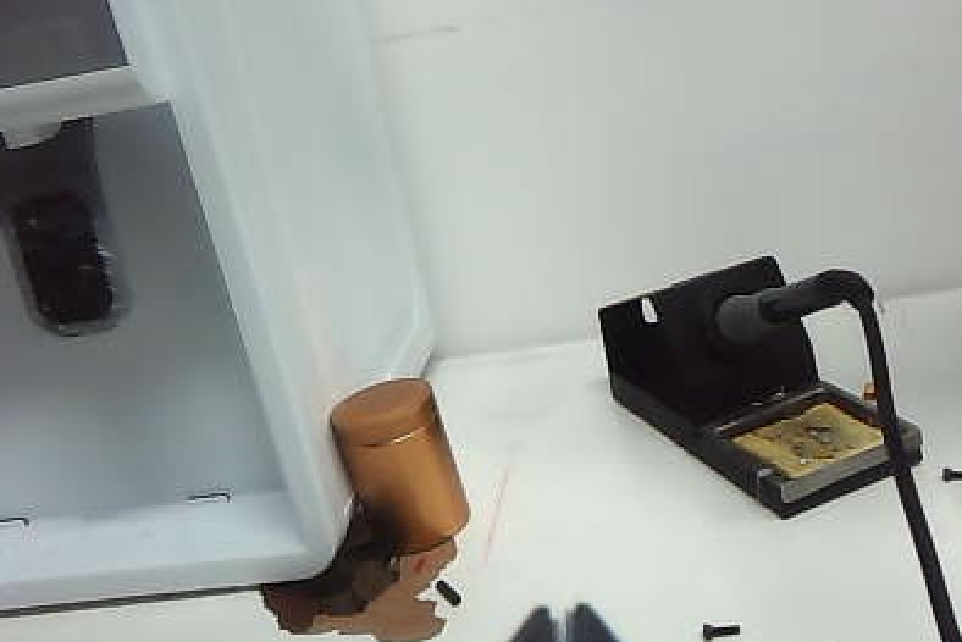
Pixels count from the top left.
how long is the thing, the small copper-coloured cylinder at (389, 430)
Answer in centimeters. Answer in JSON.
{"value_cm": 7.5}
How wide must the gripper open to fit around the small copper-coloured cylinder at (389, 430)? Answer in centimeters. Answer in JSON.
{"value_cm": 4.5}
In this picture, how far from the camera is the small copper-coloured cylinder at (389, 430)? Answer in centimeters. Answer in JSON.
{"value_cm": 47.6}
